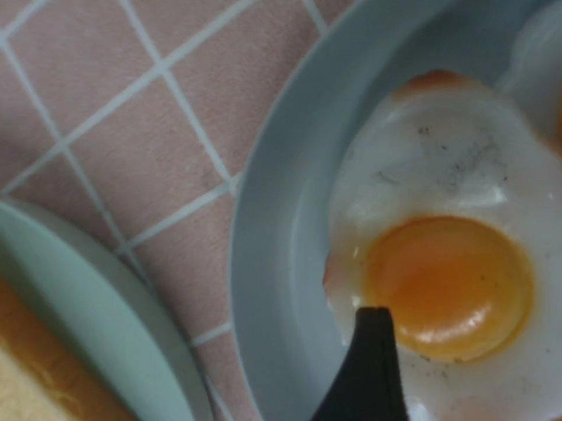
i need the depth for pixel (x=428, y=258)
123mm
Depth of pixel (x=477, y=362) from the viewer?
128mm
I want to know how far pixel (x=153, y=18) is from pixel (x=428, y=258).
106mm
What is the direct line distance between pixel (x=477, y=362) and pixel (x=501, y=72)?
70mm
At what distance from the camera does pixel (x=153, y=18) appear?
161mm
